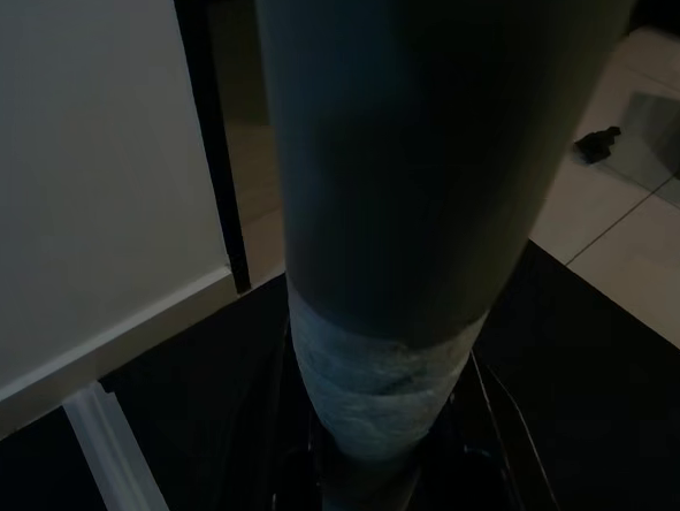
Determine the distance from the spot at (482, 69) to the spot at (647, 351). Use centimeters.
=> It comes to 97.9 cm.
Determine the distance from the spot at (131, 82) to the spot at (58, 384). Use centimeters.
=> It comes to 47.6 cm.
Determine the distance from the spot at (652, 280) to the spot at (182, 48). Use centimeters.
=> It comes to 97.9 cm.
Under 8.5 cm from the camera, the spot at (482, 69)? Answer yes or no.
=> Yes.
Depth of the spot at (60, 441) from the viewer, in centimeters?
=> It's about 69.7 cm away.
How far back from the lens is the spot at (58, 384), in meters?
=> It's roughly 0.702 m from the lens.
